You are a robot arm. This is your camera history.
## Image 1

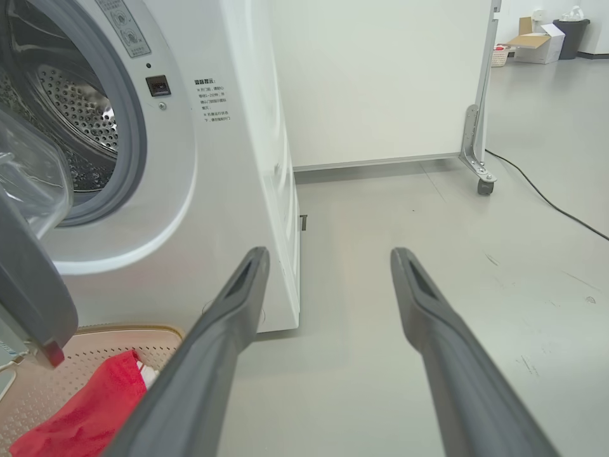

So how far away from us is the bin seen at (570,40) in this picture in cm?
245.6
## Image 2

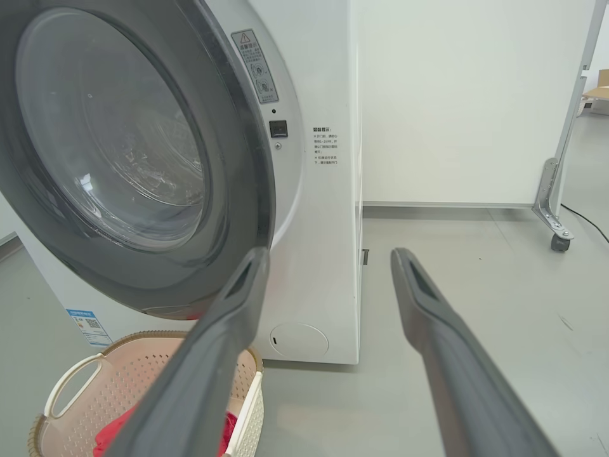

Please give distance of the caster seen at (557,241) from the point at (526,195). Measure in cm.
18.4
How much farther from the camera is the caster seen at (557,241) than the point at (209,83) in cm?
56.5
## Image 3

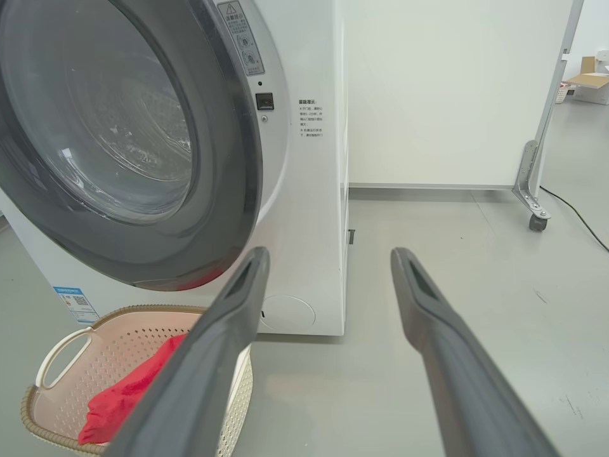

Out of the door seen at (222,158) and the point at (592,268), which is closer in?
door seen at (222,158)
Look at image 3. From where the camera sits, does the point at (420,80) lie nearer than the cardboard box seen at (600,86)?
yes
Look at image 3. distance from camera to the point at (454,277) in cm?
76.1
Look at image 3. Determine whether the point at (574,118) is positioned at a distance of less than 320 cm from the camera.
yes
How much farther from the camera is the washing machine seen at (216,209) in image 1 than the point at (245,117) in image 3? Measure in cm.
13.5
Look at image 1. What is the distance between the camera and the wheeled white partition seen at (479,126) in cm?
97.7
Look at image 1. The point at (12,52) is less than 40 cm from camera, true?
no
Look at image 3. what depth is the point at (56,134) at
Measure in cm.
48.2
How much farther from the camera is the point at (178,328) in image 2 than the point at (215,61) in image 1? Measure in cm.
24.1
